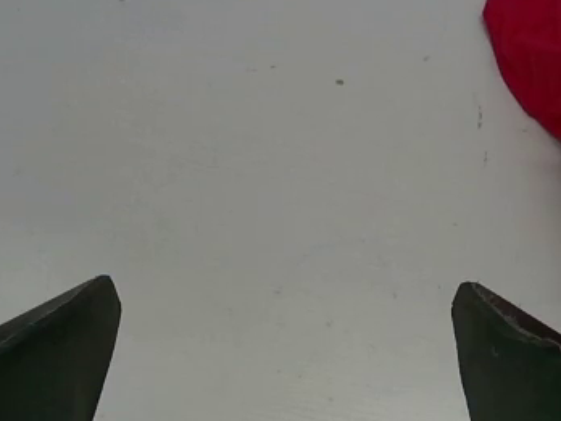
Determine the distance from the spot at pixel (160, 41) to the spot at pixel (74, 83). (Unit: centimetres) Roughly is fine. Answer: 8
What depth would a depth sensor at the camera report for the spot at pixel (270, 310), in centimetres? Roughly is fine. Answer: 41
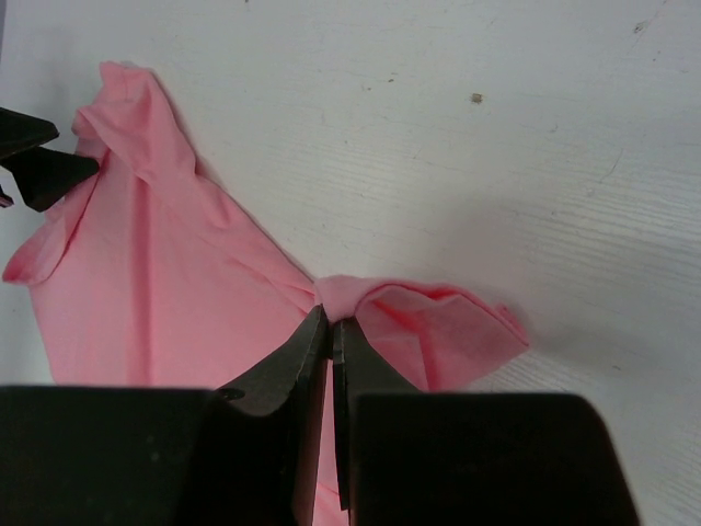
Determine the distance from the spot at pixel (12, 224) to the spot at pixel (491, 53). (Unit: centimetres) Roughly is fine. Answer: 65
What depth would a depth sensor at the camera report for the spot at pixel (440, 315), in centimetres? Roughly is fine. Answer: 19
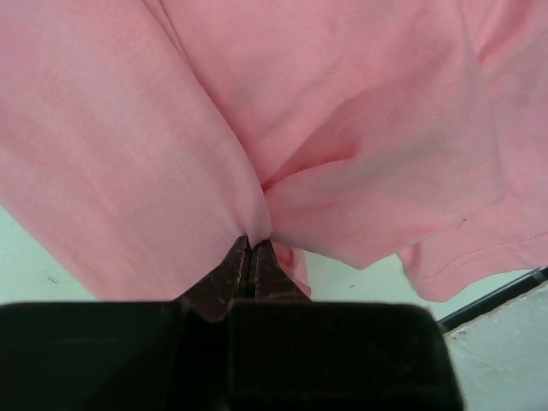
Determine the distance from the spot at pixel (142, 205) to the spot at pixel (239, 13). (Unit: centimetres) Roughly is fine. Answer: 9
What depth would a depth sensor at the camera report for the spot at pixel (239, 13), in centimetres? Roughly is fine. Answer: 12
